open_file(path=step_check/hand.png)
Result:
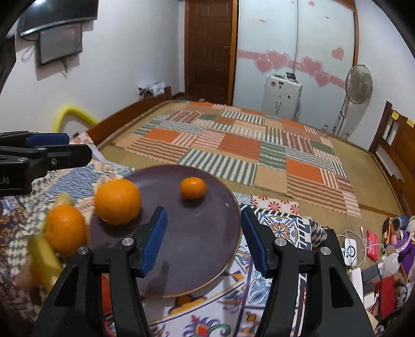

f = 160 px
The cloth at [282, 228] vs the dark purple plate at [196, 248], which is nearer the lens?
The dark purple plate
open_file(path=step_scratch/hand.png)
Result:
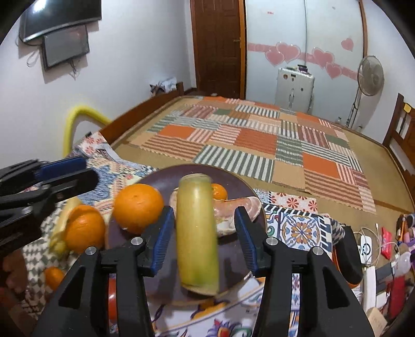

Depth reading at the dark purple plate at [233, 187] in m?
Approx. 0.218m
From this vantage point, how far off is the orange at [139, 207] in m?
Approx. 0.158m
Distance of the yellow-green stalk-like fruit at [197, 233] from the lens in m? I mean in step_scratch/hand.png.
Approx. 0.101m
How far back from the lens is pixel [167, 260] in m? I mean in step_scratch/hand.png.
Approx. 0.155m
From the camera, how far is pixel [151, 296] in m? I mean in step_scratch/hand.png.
Approx. 0.110m
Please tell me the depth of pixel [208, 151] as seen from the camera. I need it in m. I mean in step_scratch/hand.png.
Approx. 0.641m
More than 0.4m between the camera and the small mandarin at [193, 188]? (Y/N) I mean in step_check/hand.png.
N
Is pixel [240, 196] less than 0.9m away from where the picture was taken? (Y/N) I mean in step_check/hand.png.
Y
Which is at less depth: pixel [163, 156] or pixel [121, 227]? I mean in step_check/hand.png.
Pixel [121, 227]
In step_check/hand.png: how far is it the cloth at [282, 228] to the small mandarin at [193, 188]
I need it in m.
Approx. 0.136m
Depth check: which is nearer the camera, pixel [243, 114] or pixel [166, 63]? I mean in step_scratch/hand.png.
Pixel [243, 114]
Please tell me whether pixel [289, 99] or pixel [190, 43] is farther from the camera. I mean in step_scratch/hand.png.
Pixel [190, 43]
